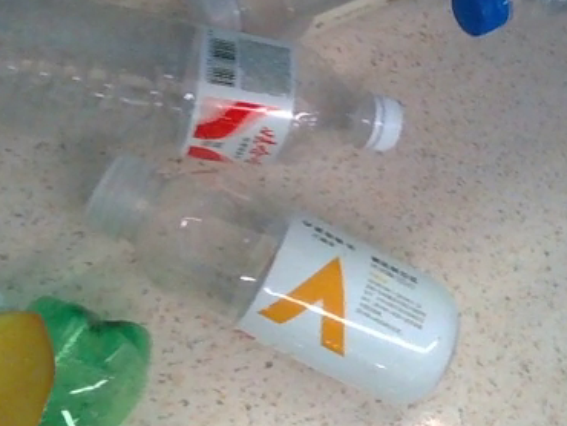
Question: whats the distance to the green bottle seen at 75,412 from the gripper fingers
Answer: Estimated at 0.190 metres.

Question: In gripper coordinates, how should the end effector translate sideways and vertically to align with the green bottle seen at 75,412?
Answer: Move the gripper 0.105 metres to the left and 0.132 metres down.

